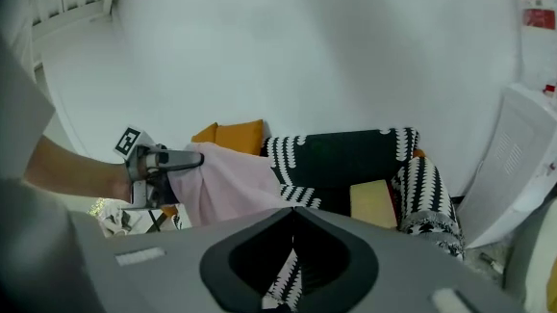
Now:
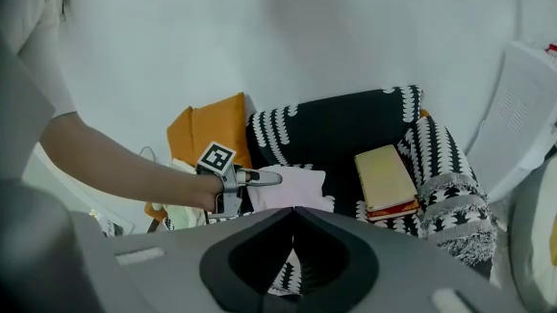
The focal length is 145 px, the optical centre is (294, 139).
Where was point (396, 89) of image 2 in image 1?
[392, 130]
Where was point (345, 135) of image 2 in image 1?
[343, 166]
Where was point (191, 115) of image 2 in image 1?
[216, 130]
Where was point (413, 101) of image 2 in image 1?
[406, 142]
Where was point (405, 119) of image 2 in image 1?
[398, 158]
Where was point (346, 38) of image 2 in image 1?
[349, 88]
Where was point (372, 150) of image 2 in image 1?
[366, 183]
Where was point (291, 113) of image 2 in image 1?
[299, 142]
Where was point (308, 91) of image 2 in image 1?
[318, 124]
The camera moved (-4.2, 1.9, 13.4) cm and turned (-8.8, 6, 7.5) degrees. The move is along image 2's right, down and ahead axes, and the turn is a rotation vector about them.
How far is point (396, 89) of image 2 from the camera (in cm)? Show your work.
In image 1: (392, 130)
Lens distortion: too large to triangulate
Depth ≈ 51.6 cm
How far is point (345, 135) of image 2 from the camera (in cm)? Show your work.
In image 1: (343, 166)
Lens distortion: small
Without the rotation = (343, 166) rotated by (8.8, -6, -7.5) degrees = (328, 138)
Parallax in x = 328 - 345 = -17 px
Pixels from centre = 328 - 294 = 34 px
Depth = (focal length · move right - pixels from centre · move ahead) / parallax = (145 · (-4.2) - 34 · 13.4) / (-17) = (-609 - 455.6) / (-17) = -1064.6 / (-17) = 62.6 cm
